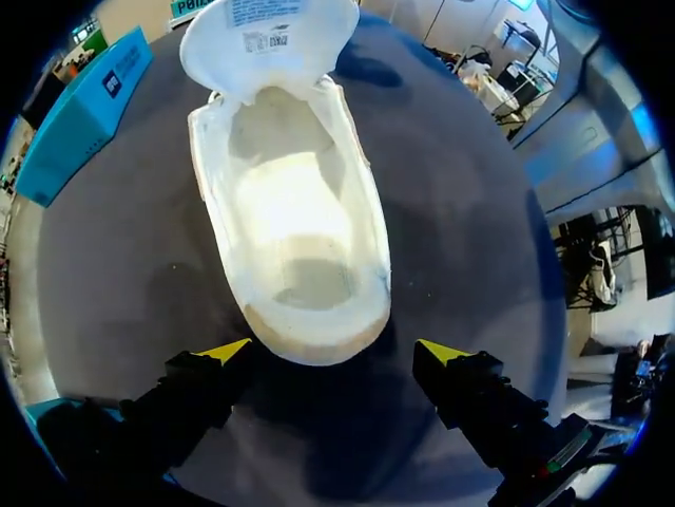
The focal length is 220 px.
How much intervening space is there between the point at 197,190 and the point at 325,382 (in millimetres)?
216

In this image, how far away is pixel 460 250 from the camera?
20.2cm

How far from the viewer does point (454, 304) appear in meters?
0.191

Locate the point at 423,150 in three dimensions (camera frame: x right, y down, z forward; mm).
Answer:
(102, -125, 222)

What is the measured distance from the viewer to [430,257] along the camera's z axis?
197 mm

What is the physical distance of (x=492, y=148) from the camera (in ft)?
0.800

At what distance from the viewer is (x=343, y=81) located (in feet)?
0.769

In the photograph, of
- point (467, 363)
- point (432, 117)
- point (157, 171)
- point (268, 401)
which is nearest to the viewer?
point (467, 363)

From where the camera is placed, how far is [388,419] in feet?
0.540

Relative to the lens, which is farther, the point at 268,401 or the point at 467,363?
the point at 268,401

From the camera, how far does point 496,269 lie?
0.204m

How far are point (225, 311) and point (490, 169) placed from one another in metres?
0.354

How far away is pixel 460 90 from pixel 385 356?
1.440ft

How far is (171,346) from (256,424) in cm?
10.6

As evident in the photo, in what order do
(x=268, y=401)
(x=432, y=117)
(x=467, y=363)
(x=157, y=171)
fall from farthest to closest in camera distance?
(x=432, y=117) → (x=157, y=171) → (x=268, y=401) → (x=467, y=363)

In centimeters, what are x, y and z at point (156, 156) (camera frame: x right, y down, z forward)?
(-22.0, -12.5, 18.6)

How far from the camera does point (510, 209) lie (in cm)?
22.5

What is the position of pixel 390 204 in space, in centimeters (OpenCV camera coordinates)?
(5.2, -5.1, 20.3)

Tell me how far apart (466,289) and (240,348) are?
0.205 metres

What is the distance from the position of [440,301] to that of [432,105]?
272 millimetres

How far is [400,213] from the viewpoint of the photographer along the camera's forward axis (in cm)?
20.2

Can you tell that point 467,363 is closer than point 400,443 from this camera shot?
Yes

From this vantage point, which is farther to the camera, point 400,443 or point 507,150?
point 507,150
